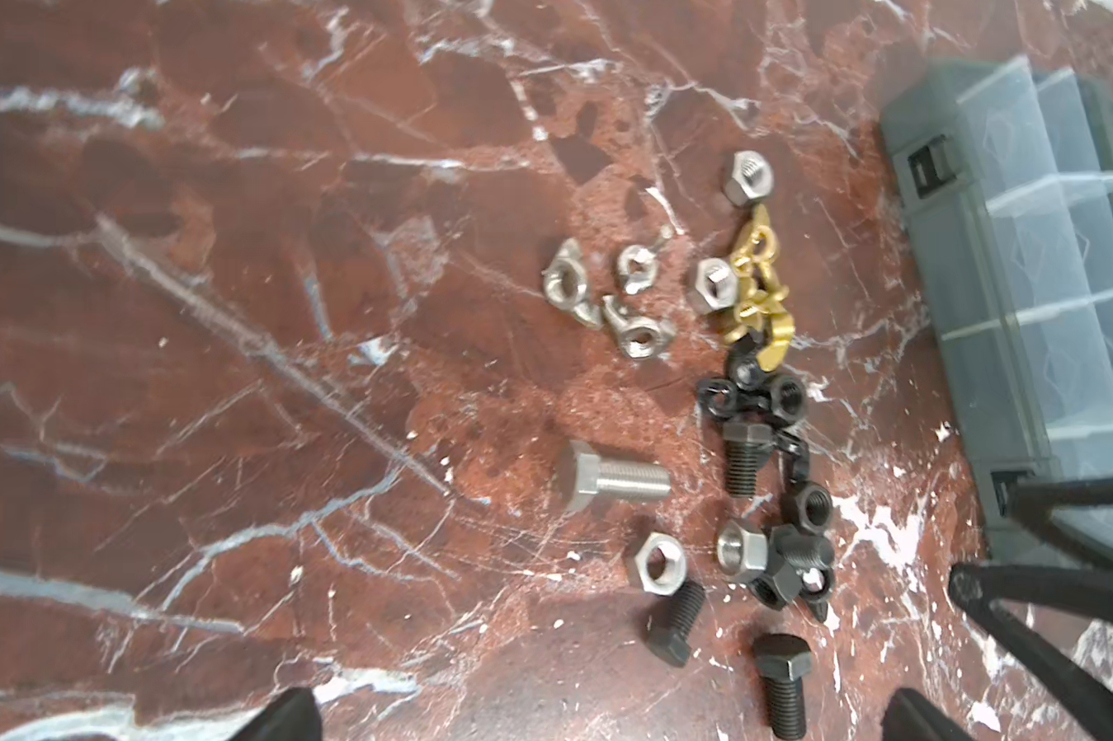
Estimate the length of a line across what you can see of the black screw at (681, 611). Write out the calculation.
Real size ≈ 3.5 cm
Opposite edges: (664, 659), (694, 579)
Size in the image = √((694 - 664)² + (659 - 579)²) = 85 px
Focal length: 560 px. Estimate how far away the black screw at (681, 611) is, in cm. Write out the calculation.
Depth = focal length · real size / size in the image = 560 · 3.5 / 85 = 23.1 cm
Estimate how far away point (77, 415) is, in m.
0.172
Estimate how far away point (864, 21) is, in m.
0.376
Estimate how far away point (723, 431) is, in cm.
26.4
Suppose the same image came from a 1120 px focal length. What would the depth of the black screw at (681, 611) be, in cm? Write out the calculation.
Depth = focal length · real size / size in the image = 1120 · 3.5 / 85 = 46.1 cm
